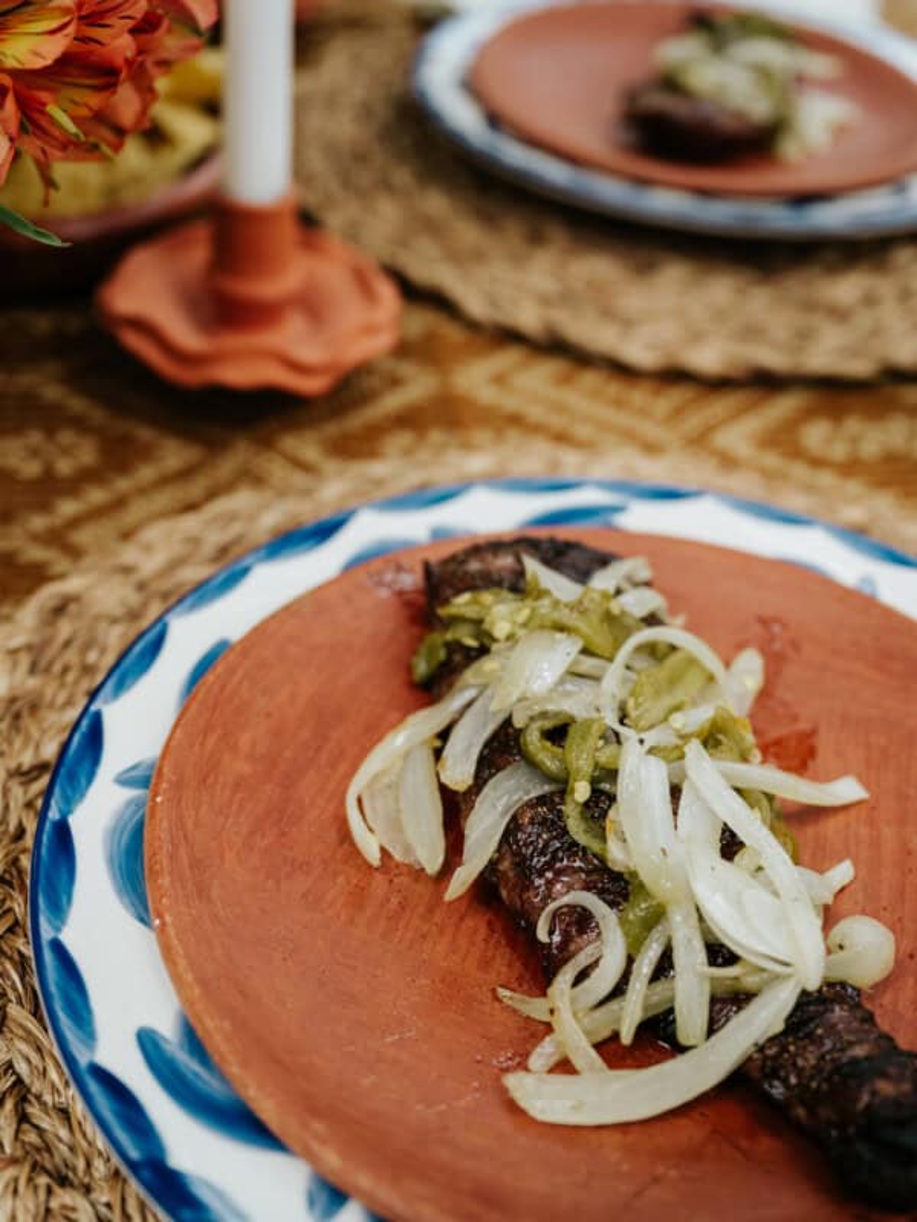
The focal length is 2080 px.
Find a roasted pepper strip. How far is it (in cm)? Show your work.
Location: (583, 782)
Endpoints: (581, 721), (586, 848)
Size in the image = sqrt((586 - 581)^2 + (848 - 721)^2) = 127 px
Real size: about 3.5 cm
Depth = focal length * real size / size in the image = 2080 * 3.5 / 127 = 57.3 cm
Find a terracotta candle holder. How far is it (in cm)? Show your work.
Location: (251, 303)
Endpoints: (98, 294), (398, 312)
Size in the image = sqrt((398 - 98)^2 + (312 - 294)^2) = 301 px
Real size: about 11.6 cm
Depth = focal length * real size / size in the image = 2080 * 11.6 / 301 = 80.2 cm
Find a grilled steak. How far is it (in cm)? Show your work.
Location: (691, 126)
Endpoints: (625, 107), (767, 144)
Size in the image = sqrt((767 - 625)^2 + (144 - 107)^2) = 147 px
Real size: about 6.5 cm
Depth = focal length * real size / size in the image = 2080 * 6.5 / 147 = 92.0 cm
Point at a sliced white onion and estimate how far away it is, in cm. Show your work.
Location: (656, 1077)
Endpoints: (534, 1117), (800, 992)
Size in the image = sqrt((800 - 534)^2 + (1117 - 992)^2) = 294 px
Real size: about 7.4 cm
Depth = focal length * real size / size in the image = 2080 * 7.4 / 294 = 52.4 cm
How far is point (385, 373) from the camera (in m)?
0.871
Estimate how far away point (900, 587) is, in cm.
67.7
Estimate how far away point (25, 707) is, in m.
0.641
